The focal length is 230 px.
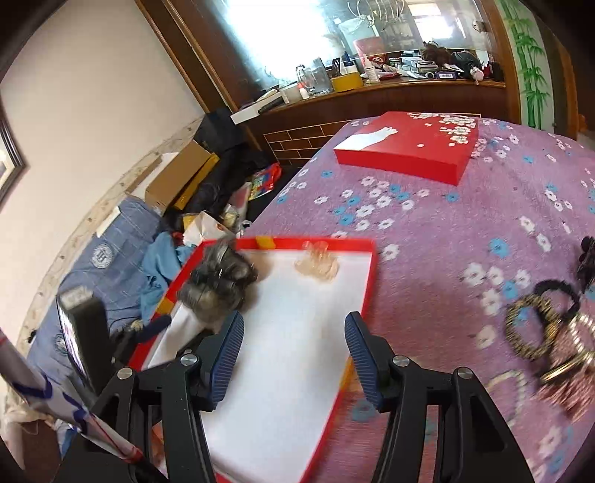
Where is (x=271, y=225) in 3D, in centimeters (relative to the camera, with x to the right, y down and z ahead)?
(-3.5, -4.9, 35.9)

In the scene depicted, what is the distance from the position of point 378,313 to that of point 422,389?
14.3cm

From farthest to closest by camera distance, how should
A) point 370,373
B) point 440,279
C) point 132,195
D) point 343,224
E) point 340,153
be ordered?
point 132,195 → point 340,153 → point 343,224 → point 440,279 → point 370,373

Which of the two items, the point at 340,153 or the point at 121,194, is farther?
the point at 121,194

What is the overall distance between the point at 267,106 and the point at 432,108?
0.68 m

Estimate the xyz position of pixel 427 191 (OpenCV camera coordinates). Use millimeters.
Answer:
(185, -91, 269)

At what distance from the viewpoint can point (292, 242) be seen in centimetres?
28.2

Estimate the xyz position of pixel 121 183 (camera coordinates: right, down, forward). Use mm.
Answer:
(-1045, -442, 1043)

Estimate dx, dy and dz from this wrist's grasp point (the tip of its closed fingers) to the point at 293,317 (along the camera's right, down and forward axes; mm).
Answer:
(-1, 24, 92)

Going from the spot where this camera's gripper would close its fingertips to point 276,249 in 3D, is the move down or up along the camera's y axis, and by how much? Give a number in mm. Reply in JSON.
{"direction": "up", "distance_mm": 46}

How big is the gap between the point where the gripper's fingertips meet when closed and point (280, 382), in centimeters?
9.1

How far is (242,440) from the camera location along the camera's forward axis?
5.88 inches

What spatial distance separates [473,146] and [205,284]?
1.580ft

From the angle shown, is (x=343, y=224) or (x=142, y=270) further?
(x=142, y=270)

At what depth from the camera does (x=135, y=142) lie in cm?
104.0

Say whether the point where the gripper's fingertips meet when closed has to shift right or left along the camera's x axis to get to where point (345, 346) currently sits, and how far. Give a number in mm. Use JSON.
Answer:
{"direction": "right", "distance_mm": 43}

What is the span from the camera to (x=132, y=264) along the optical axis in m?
0.95

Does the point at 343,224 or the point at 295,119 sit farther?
the point at 295,119

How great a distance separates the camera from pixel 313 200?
1.182 ft

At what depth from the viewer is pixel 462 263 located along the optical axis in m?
0.18

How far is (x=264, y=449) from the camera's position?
0.14 metres

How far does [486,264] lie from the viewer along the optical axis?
0.557 ft

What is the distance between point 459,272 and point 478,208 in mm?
109

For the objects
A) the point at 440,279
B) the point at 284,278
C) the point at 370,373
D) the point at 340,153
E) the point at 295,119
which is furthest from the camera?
the point at 295,119

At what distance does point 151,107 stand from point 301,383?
167.6 centimetres

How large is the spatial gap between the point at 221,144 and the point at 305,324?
115.9 centimetres

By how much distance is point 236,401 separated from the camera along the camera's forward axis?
180 mm
